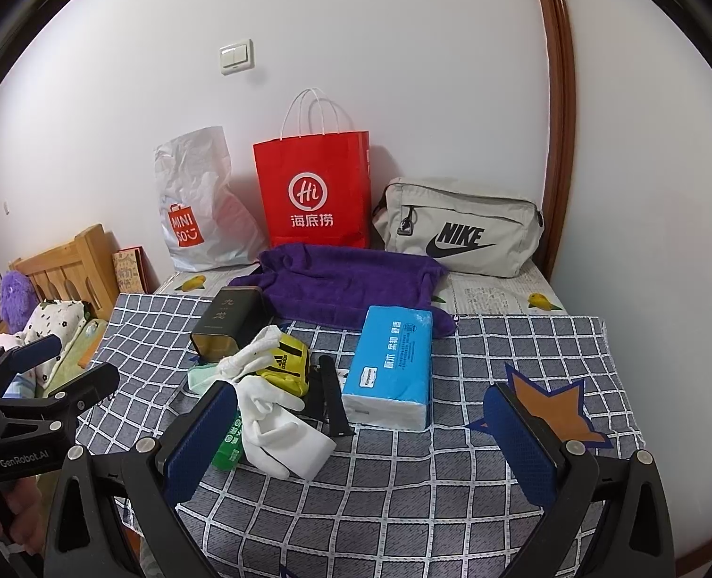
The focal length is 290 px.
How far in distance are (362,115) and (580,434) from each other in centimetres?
73.2

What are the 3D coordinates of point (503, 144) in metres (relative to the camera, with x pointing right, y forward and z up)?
(0.368, 0.597, 0.368)

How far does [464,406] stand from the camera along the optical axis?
314 millimetres

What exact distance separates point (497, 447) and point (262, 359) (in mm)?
274

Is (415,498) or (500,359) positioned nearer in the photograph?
(415,498)

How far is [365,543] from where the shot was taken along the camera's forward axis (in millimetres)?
181

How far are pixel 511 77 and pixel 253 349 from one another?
796mm

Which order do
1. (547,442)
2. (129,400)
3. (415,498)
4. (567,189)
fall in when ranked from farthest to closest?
(567,189) > (129,400) > (415,498) > (547,442)

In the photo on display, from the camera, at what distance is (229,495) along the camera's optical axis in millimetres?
226

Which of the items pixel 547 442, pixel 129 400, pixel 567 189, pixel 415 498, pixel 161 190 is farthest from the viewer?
pixel 567 189

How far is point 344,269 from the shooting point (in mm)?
585

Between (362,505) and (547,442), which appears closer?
(547,442)

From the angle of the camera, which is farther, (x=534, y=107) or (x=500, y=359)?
(x=534, y=107)

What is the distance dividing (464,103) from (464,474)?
2.376 feet

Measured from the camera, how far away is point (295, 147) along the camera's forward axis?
0.535 metres

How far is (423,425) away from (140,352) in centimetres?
48.0

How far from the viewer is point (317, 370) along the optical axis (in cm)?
37.6

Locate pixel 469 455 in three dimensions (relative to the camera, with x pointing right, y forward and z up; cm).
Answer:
(11.5, 24.3, -16.7)

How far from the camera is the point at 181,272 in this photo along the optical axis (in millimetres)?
651

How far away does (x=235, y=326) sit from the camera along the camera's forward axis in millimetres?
375

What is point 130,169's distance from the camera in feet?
2.193

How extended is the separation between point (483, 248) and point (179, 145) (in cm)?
65.3

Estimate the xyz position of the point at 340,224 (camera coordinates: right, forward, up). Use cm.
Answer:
(-3.2, 61.3, 13.8)
